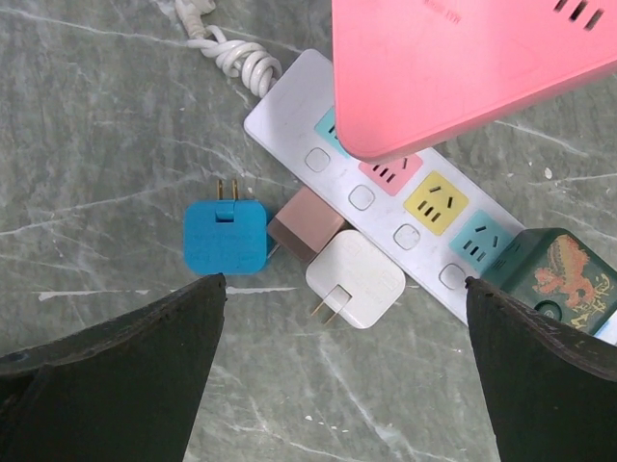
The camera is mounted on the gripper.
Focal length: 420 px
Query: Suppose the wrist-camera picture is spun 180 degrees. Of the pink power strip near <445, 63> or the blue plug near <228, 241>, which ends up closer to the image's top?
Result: the blue plug
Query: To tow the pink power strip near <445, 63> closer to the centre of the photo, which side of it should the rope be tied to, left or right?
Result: left
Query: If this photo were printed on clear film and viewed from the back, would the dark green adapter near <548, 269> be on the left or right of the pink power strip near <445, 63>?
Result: left
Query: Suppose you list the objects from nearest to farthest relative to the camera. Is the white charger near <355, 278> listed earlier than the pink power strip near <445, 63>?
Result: no
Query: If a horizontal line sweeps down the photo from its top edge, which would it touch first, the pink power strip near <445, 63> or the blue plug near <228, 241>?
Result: the pink power strip
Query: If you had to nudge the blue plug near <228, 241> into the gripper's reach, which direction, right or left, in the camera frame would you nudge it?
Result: right
